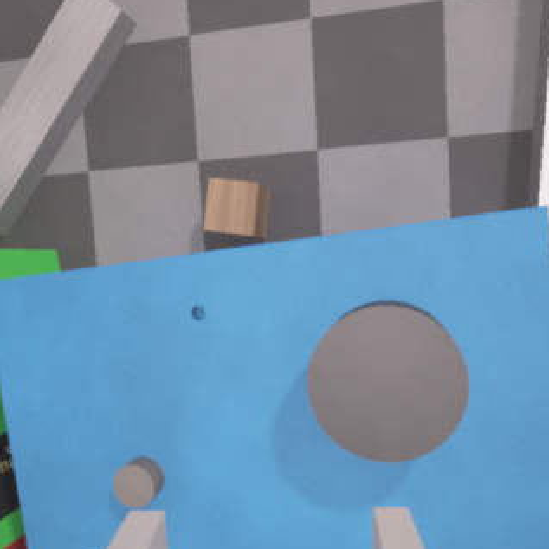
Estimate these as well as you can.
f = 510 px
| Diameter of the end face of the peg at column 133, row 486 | 14 mm |
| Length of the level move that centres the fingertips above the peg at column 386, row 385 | 39 mm |
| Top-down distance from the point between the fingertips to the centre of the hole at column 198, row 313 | 55 mm |
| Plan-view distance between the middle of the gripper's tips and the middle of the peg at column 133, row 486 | 51 mm |
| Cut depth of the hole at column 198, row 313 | 4 mm |
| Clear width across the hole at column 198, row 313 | 5 mm |
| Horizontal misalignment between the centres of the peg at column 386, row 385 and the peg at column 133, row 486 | 84 mm |
